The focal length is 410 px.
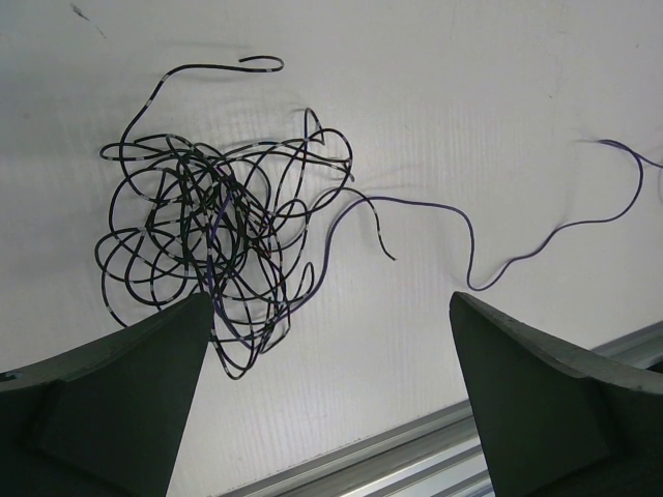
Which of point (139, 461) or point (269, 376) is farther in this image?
point (269, 376)

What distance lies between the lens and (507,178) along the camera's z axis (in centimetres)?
28.7

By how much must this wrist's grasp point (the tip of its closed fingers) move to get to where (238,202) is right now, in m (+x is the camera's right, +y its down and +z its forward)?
(-0.042, -0.049, 0.066)

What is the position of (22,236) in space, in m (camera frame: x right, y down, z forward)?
(-0.139, -0.013, 0.189)

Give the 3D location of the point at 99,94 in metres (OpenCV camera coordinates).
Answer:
(-0.103, -0.079, 0.188)

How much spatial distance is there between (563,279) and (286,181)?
0.837ft

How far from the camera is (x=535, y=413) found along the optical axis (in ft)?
0.281

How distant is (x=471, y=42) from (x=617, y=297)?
278mm

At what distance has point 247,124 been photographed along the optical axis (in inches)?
8.43

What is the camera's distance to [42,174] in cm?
18.7

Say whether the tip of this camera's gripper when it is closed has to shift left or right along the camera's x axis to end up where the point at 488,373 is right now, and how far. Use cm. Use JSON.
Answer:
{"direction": "right", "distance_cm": 4.9}

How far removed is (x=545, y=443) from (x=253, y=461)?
0.224 metres

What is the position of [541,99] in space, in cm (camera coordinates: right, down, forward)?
(16.0, -11.7, 28.2)

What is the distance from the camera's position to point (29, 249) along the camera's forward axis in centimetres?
19.1

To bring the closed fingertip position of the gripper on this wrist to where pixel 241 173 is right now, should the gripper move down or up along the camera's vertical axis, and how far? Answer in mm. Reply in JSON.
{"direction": "up", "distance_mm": 65}

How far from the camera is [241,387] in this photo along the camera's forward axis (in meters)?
0.249

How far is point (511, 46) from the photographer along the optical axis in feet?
0.862

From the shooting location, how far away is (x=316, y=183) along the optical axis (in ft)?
0.773

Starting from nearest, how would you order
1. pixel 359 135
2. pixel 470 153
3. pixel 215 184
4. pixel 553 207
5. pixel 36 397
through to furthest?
pixel 36 397, pixel 215 184, pixel 359 135, pixel 470 153, pixel 553 207

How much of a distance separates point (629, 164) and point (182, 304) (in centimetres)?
38.0

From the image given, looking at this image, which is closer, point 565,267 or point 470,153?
point 470,153

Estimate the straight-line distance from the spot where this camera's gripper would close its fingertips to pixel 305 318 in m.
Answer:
0.106

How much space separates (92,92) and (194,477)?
0.224m

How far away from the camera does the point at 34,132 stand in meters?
0.182

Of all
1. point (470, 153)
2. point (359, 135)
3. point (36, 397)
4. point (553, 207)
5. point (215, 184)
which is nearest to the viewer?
point (36, 397)

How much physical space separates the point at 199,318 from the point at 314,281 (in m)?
0.118

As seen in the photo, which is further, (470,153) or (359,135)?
(470,153)
